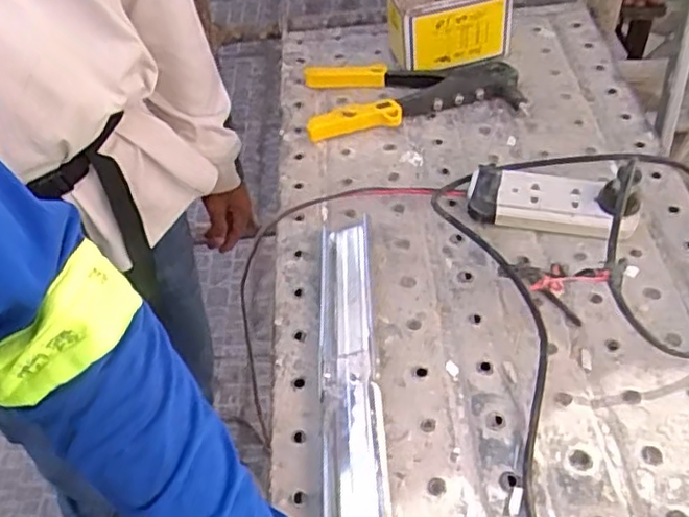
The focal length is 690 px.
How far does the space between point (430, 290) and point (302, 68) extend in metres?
0.407

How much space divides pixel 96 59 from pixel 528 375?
1.689 ft

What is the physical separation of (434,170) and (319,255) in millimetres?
166

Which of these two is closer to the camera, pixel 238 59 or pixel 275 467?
pixel 275 467

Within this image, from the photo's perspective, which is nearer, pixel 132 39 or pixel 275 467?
pixel 275 467

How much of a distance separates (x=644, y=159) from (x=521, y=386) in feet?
1.022

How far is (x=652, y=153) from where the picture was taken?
73.0cm

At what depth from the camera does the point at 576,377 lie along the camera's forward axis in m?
0.562

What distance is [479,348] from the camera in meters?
0.582

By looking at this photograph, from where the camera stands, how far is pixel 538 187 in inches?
26.50

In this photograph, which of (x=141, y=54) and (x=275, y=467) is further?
(x=141, y=54)

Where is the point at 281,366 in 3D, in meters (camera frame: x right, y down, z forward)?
(-0.055, 0.093, 0.594)

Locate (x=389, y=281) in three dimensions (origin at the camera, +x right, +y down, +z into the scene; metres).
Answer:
(0.042, 0.021, 0.641)

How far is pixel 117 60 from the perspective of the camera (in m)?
0.710

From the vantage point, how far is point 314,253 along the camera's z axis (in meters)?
0.673

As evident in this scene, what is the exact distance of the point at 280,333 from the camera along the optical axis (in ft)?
2.037

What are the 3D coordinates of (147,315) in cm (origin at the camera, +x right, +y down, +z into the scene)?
(-11.3, 3.3, 39.3)

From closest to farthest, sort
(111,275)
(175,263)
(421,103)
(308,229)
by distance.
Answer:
(111,275) < (308,229) < (421,103) < (175,263)

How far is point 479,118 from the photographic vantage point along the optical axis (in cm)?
80.6

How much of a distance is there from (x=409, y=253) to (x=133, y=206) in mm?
349

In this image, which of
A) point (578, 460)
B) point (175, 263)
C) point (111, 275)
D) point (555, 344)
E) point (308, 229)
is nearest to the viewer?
point (111, 275)

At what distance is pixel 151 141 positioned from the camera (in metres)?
0.814

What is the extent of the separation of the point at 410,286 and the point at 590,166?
25.0 cm
